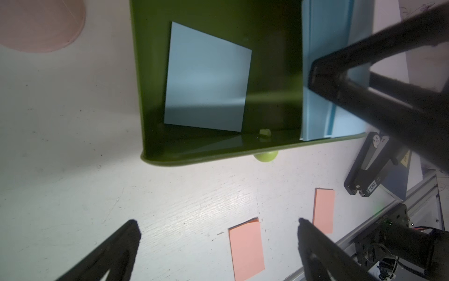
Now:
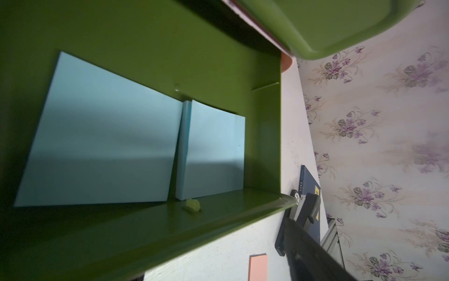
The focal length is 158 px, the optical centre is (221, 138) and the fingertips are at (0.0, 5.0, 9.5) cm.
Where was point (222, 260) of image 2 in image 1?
[288, 186]
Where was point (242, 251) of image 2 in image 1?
[308, 182]
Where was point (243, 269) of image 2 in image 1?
[308, 197]
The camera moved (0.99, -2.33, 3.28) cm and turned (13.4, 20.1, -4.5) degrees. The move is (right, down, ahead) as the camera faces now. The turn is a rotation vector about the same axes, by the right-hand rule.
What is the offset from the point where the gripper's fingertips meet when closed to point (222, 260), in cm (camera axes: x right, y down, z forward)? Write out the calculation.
Match in image 1: (288, 186)
Lens distortion: small, but non-square pixels can throw off triangulation
Estimated depth ~ 23.2 cm
Right of the camera ~ 0.1 cm
Down from the camera ~ 16.8 cm
Offset = (right, down, depth) - fingertips = (0.1, 16.8, 23.2) - (0.0, 5.0, 9.5) = (0.1, 11.8, 13.7) cm
Between the fingers? no
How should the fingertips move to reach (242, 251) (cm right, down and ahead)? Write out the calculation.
Match in image 1: (308, 182)
Lens distortion: small, but non-square pixels can throw off triangulation
Estimated depth ~ 26.2 cm
Right of the camera ~ 3.5 cm
Down from the camera ~ 17.5 cm
Offset = (right, down, depth) - fingertips = (3.5, 17.5, 26.2) - (0.0, 5.0, 9.5) = (3.5, 12.5, 16.7) cm
Between the fingers? no
